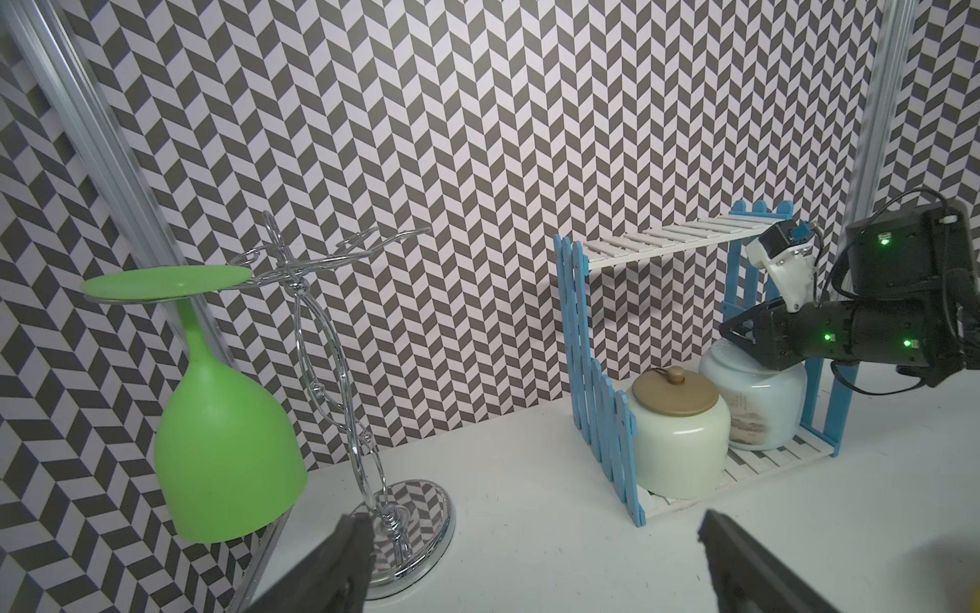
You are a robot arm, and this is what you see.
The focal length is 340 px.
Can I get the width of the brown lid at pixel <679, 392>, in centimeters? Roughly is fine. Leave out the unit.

6

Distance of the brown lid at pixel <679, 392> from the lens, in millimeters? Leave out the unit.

406

